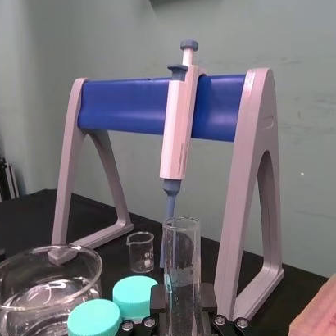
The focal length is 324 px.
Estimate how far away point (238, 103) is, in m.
0.323
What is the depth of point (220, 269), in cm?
32.5
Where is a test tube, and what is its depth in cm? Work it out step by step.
Position in the image: (181, 266)
Endpoints: (165, 289), (200, 288)
Apparent size = √((200 - 165)² + (289 - 288)²) = 35 px
Actual size ≈ 1.7 cm
Distance = focal length · actual size / apparent size = 324 · 1.7 / 35 = 15.7 cm
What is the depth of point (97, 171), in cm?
121.8
